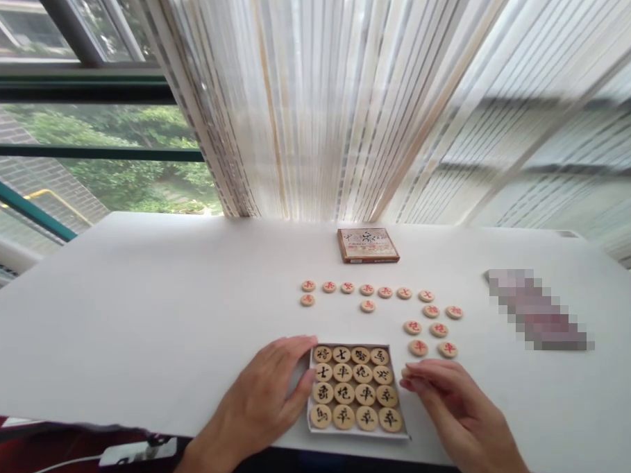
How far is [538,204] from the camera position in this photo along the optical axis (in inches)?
22.50

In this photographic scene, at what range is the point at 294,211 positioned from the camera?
1.844 feet

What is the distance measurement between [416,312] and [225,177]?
510 mm

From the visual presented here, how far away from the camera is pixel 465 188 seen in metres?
0.521

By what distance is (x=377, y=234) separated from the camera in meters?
0.509

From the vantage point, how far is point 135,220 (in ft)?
1.769

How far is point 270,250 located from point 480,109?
1.850ft

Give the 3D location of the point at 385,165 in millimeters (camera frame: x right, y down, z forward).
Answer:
(131, -180, 418)

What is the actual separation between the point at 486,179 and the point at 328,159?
0.366 metres

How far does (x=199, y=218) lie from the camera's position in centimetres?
56.4

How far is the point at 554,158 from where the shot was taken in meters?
0.445

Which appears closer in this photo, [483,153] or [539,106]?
[539,106]

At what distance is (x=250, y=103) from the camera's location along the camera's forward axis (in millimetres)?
347

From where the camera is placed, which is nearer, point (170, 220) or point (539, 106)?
point (539, 106)

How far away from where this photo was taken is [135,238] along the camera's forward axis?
0.536 m

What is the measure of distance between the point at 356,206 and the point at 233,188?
299 millimetres

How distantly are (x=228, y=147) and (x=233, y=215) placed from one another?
0.825 feet

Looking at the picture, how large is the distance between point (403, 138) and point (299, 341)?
1.464ft

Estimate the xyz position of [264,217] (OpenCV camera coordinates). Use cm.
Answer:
(-14.3, -7.2, 59.2)

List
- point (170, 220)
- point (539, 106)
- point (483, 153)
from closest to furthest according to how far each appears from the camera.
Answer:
point (539, 106) → point (483, 153) → point (170, 220)

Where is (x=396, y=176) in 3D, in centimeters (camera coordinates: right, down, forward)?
(16.1, -16.1, 44.1)

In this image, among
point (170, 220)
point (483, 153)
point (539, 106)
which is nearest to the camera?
point (539, 106)
